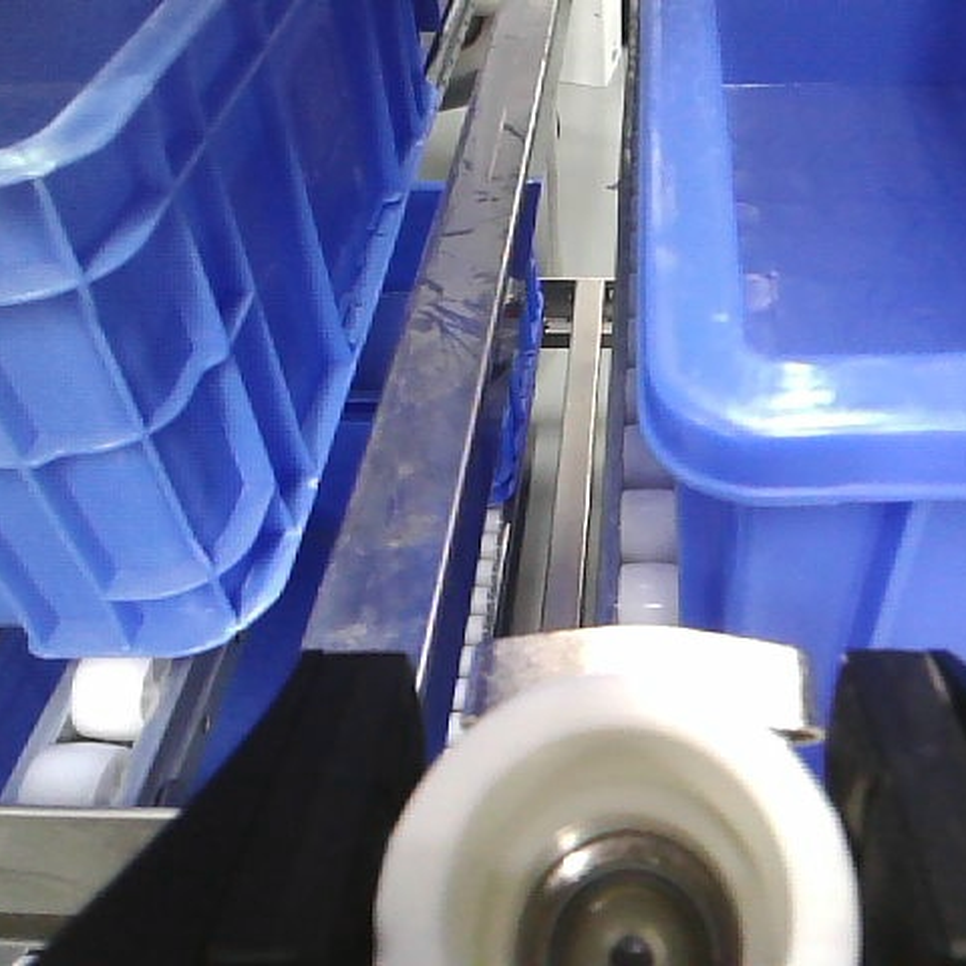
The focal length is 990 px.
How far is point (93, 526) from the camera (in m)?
0.279
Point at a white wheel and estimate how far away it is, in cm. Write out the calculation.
Location: (115, 697)
Endpoints: (71, 700), (155, 700)
Size in pixels = 155 - 71 = 84 px
True size: about 2.9 cm
Distance from the camera = focal length * true size / size in pixels = 990 * 2.9 / 84 = 34.2 cm
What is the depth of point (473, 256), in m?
0.423
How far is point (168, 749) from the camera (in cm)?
34.1
